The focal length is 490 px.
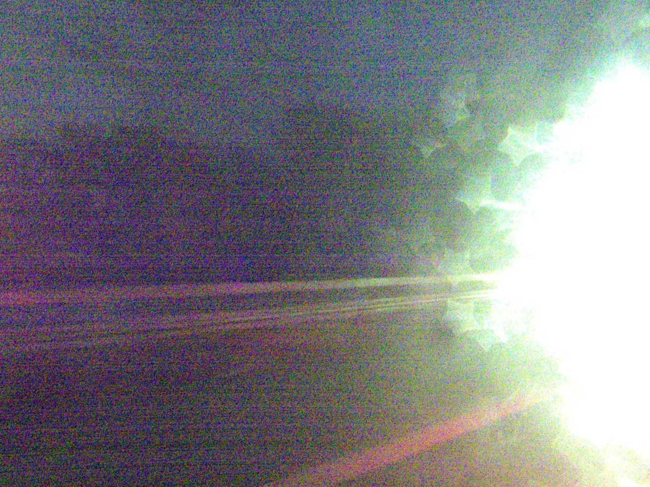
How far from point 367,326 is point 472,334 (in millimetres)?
2145

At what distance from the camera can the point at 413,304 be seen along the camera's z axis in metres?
11.0

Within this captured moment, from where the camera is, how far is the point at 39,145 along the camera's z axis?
13.8 m

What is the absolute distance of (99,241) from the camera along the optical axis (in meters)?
13.4

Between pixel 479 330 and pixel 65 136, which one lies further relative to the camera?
pixel 65 136

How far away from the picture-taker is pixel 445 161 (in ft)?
241

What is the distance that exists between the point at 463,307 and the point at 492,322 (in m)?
0.76

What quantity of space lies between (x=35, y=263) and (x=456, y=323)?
10.9 meters

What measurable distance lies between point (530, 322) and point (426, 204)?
50.5m

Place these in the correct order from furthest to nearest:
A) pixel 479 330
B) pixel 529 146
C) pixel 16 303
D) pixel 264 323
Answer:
pixel 529 146 → pixel 479 330 → pixel 264 323 → pixel 16 303

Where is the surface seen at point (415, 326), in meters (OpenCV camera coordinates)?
(1.91, 1.68, 10.38)

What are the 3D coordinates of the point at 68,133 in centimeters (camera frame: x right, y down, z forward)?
(-771, -318, 1430)

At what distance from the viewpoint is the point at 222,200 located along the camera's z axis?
13.1m

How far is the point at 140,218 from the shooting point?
14423 mm

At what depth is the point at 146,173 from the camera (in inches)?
587

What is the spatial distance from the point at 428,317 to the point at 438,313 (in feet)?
1.85

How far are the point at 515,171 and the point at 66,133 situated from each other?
27272 mm

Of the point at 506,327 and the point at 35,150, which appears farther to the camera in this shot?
the point at 35,150

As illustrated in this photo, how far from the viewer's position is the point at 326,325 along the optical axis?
364 inches

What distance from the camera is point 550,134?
93.4ft

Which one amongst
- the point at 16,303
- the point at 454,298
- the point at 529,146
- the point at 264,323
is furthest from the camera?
the point at 529,146

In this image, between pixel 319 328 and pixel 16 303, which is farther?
pixel 319 328

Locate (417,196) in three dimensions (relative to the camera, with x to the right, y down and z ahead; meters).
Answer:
(11.52, -5.67, 61.93)
